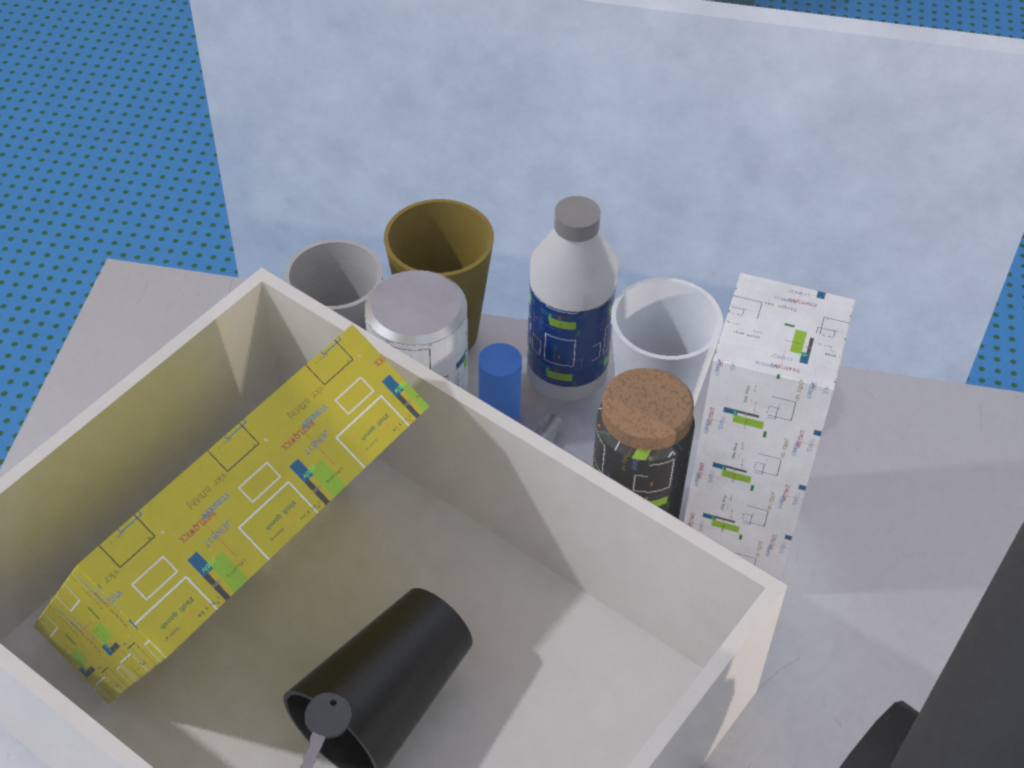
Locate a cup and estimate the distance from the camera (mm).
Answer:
(385, 678), 841 mm

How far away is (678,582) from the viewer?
87.9 centimetres

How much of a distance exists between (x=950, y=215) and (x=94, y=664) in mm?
824

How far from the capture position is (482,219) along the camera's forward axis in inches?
41.02

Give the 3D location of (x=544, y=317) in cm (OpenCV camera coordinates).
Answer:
(2.2, -4.5, 100.9)

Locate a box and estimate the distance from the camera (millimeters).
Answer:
(227, 515), 799 millimeters

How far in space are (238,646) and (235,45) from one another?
23.50 inches

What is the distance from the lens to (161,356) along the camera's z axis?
3.042 feet

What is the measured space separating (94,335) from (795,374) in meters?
0.547

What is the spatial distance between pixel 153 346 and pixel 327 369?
0.288 m

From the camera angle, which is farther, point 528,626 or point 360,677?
point 528,626

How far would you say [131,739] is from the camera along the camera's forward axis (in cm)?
88.6

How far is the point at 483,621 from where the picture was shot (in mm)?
943

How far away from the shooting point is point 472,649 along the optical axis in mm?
929

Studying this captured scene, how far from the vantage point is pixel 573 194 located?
4.465 ft

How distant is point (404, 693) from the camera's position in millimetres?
844

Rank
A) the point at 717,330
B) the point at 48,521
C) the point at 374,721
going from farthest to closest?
the point at 717,330 > the point at 48,521 > the point at 374,721

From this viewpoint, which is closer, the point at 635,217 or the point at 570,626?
the point at 570,626

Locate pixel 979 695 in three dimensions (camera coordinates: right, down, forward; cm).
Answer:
(20.1, 13.4, 64.0)
